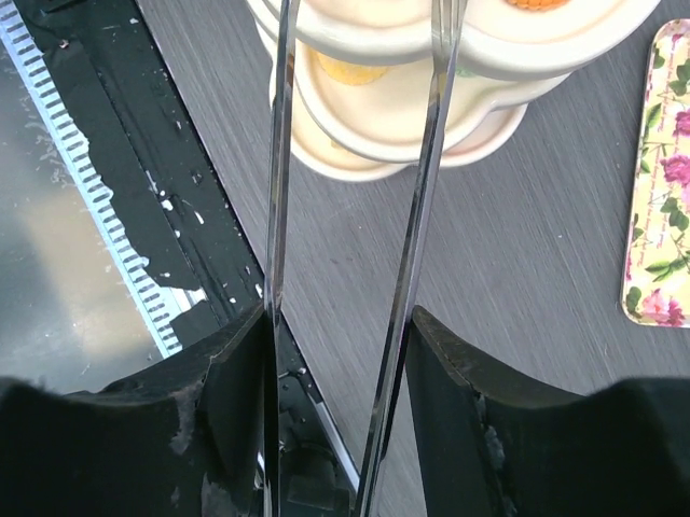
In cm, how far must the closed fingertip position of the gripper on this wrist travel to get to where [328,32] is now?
11.2

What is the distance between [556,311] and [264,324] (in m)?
0.391

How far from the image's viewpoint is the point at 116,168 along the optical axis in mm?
409

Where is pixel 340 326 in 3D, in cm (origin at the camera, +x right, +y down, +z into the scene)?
(-0.7, 7.0, 43.1)

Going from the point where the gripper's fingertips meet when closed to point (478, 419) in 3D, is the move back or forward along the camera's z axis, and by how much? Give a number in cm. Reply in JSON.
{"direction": "back", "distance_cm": 8.3}

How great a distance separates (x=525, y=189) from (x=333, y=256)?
204 millimetres

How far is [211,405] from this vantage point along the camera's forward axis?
0.260 feet

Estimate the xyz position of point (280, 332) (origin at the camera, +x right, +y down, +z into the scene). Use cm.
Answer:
(-6.7, 7.6, 43.2)

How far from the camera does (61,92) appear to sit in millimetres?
401

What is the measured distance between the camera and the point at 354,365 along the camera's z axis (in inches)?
17.13

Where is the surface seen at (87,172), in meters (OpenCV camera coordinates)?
(-0.253, -0.083, 0.409)

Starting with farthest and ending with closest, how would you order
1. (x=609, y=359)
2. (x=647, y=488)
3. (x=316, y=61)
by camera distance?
(x=609, y=359) → (x=316, y=61) → (x=647, y=488)

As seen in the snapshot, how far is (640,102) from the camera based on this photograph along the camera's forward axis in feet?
1.358

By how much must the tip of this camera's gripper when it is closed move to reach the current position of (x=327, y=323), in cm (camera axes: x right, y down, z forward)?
(-1.7, 4.9, 28.1)

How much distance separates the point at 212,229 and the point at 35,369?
0.237 meters

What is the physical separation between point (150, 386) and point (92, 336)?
16.73 inches

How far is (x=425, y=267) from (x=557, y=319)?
0.149 m

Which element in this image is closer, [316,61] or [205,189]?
[316,61]

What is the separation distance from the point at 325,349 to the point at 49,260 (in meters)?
0.290

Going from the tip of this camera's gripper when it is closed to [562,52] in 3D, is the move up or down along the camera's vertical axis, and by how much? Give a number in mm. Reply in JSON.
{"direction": "up", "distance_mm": 102}

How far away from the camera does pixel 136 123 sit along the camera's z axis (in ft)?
1.334

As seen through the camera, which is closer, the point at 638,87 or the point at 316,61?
the point at 316,61

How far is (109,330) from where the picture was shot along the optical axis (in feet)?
1.398

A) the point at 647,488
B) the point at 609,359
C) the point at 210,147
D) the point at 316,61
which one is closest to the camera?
the point at 647,488

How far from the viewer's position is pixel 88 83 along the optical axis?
0.401 metres

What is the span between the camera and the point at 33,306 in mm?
422

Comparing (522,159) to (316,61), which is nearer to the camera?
(316,61)
